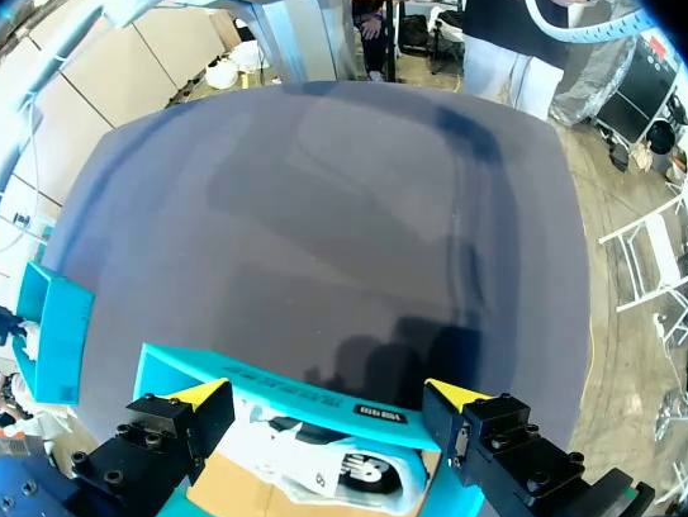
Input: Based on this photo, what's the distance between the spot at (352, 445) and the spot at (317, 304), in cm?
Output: roughly 19.6 centimetres
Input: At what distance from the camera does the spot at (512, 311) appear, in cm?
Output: The spot at (512, 311) sits about 32.5 centimetres away.
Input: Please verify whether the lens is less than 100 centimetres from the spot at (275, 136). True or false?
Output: true
